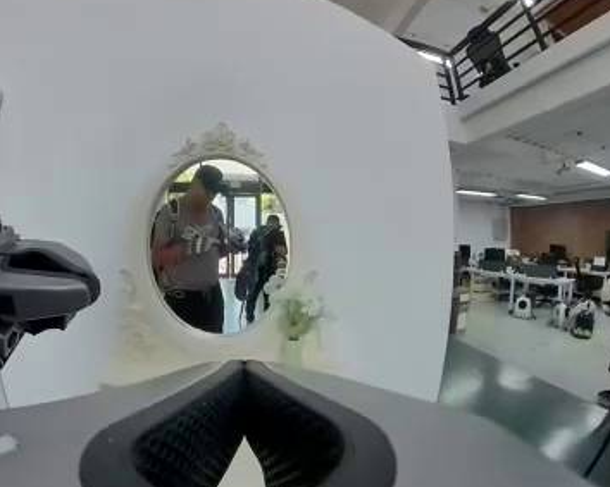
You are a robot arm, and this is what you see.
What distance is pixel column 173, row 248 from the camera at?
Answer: 75.7 cm
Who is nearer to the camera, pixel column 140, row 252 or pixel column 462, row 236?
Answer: pixel column 140, row 252
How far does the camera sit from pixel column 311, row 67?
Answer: 85.2 cm
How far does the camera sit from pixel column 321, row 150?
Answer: 86.0 cm
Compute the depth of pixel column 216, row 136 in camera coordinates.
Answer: 73.2 cm
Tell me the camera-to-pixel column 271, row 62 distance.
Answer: 80.6 cm
